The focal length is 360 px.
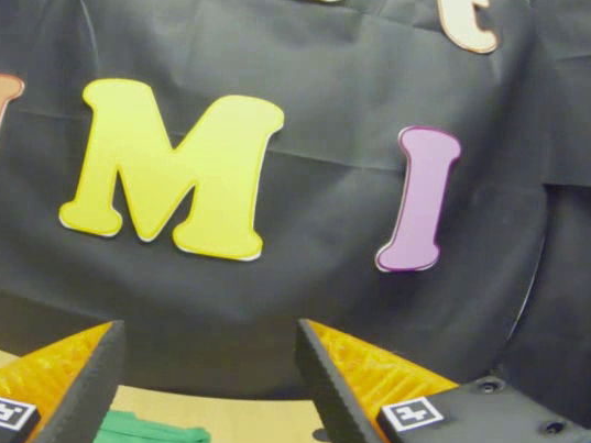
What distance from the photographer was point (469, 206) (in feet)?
2.333

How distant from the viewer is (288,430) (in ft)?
1.829

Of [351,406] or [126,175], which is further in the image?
[126,175]

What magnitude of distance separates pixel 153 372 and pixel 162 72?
640mm

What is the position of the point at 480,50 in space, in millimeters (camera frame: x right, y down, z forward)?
(510, -454, 719)

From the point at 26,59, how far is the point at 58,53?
0.073 meters

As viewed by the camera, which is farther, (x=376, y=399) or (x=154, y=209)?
(x=154, y=209)

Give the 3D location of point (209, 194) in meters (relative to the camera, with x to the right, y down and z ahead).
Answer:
(-0.141, -0.051, 0.569)

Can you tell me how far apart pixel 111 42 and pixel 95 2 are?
0.384ft

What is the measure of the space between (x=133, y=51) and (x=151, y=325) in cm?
57.5

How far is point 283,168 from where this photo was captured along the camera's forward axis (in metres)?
0.603

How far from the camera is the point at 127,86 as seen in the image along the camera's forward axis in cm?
52.5

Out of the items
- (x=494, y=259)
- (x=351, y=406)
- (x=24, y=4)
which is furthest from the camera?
(x=494, y=259)

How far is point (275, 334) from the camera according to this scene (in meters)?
0.624

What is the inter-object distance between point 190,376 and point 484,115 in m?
0.875

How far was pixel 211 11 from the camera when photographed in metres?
0.581

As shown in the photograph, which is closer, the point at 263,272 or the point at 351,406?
the point at 351,406

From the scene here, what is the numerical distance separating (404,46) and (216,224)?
607 millimetres

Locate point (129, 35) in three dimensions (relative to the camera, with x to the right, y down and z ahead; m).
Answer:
(-0.298, -0.398, 0.525)

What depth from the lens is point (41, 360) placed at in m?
0.093

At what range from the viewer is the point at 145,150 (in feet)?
1.761

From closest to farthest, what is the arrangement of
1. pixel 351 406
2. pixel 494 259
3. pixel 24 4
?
pixel 351 406 < pixel 24 4 < pixel 494 259

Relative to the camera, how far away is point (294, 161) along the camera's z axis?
60.8 centimetres
